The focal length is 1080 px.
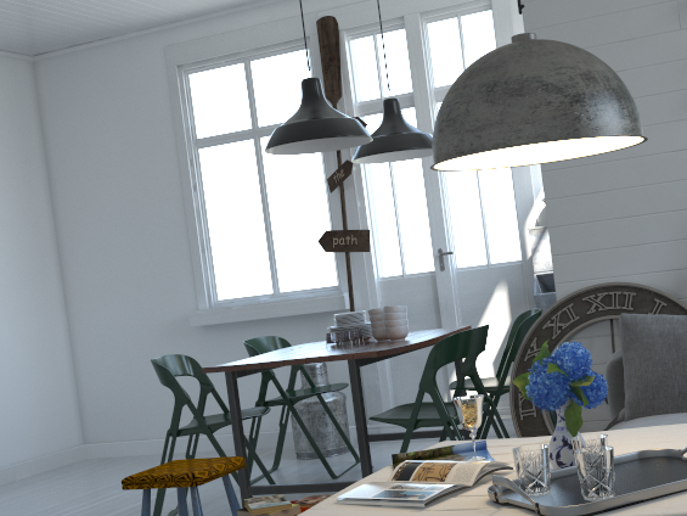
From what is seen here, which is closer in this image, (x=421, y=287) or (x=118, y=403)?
(x=421, y=287)

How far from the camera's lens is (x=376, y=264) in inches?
344

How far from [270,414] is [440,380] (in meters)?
1.57

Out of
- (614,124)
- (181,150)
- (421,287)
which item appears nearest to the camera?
(614,124)

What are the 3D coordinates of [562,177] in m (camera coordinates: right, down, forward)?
(1.14, -0.42, 5.58)

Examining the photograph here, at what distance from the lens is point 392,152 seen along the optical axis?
7.88 meters

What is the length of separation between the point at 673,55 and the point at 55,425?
6.59 metres

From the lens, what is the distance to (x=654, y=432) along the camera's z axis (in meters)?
3.31

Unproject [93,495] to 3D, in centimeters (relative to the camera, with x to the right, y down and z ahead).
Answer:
(-180, 172, 790)

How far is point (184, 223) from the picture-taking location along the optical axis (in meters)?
9.46

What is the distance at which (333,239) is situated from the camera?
858 centimetres

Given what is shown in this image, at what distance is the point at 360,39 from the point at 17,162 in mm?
3289

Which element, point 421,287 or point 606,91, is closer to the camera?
point 606,91

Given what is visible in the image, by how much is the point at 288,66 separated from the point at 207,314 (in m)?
2.17

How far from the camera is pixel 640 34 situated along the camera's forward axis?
5383mm

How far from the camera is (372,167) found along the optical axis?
8.72m

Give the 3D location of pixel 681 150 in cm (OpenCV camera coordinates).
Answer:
(169, -54, 531)

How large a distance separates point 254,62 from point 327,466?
364 centimetres

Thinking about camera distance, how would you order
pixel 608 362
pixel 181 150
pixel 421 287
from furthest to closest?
1. pixel 181 150
2. pixel 421 287
3. pixel 608 362

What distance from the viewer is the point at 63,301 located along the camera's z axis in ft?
33.0

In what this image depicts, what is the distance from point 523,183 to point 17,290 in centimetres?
449

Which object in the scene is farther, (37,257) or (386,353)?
(37,257)

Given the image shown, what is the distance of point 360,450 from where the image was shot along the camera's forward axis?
18.8ft
